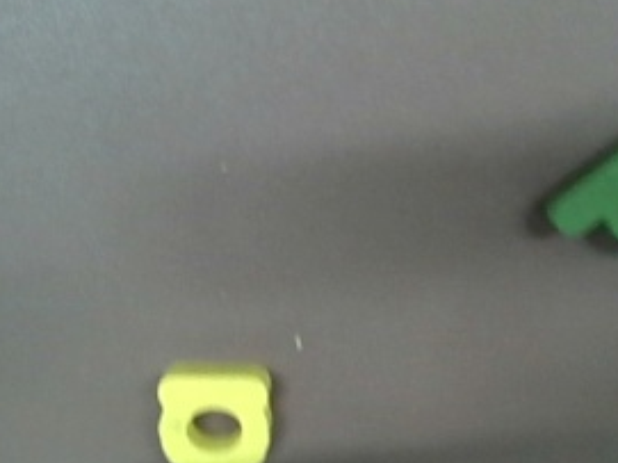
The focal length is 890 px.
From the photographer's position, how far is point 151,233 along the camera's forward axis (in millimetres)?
193

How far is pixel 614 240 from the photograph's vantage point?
0.188 meters

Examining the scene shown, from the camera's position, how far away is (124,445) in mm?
202

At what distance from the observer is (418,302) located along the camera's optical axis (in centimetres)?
19.3

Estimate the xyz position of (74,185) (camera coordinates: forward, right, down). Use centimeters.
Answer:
(19.1, -5.0, -1.0)

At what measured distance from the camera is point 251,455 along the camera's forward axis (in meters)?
0.194

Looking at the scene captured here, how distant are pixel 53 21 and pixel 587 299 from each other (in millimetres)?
127

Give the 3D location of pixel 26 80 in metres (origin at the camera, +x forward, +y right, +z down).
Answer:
(0.188, -0.058, -0.031)

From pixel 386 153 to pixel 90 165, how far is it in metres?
0.063

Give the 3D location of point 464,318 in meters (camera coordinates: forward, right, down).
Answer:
(0.193, 0.034, 0.019)

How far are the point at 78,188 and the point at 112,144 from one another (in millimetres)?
12

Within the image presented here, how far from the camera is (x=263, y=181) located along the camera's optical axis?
18.9 cm

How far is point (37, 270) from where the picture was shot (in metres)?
0.195

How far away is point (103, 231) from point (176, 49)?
0.138 ft

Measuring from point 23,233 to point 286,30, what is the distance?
0.233 ft

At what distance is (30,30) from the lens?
0.186m

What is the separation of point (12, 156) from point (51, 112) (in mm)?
13

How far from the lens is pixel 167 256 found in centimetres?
19.3
